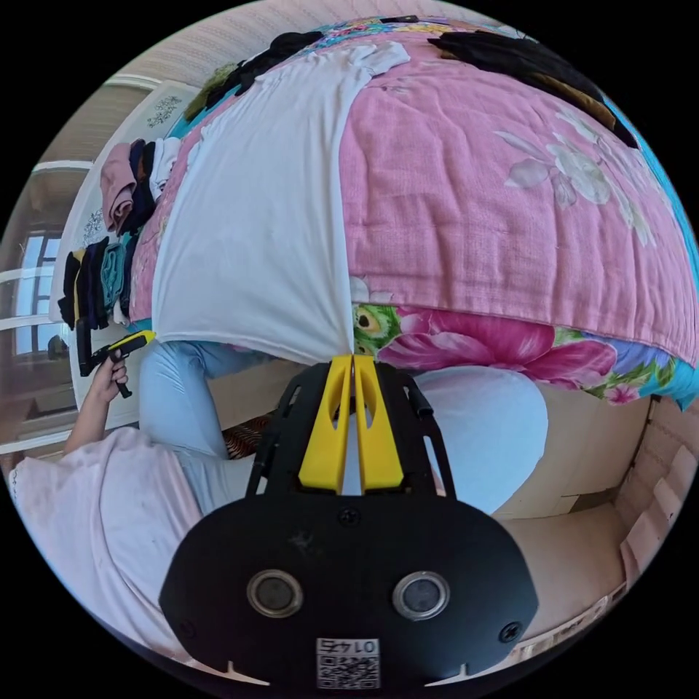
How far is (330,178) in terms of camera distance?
0.423 feet

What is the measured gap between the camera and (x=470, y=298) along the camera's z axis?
0.119m

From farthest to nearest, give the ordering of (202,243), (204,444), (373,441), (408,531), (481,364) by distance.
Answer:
(204,444), (202,243), (481,364), (373,441), (408,531)

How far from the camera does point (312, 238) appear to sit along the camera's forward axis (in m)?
0.147

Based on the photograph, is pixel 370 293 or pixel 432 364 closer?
pixel 370 293

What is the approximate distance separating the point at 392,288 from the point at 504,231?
3.56 inches

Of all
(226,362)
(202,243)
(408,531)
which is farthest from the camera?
(226,362)

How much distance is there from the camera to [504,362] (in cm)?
14.4

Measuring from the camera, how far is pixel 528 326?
0.111 m

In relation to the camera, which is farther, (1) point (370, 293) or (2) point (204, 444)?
(2) point (204, 444)

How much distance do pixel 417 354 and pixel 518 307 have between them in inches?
3.56

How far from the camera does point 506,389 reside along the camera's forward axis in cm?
13.4

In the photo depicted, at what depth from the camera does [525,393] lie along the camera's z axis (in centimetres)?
13.2

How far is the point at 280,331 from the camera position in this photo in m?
0.186

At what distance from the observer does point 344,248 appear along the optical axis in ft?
0.446

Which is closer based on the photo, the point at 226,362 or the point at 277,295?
the point at 277,295

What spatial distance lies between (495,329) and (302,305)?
0.507 feet

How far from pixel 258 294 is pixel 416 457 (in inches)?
7.62

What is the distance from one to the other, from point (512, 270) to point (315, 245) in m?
0.145

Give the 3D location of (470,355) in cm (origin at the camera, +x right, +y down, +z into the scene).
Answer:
(9.9, -0.2, 15.2)

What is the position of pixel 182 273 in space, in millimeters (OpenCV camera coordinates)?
(-253, -127, 229)

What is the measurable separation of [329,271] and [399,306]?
0.060 metres

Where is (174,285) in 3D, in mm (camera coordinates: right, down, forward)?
(-284, -117, 243)
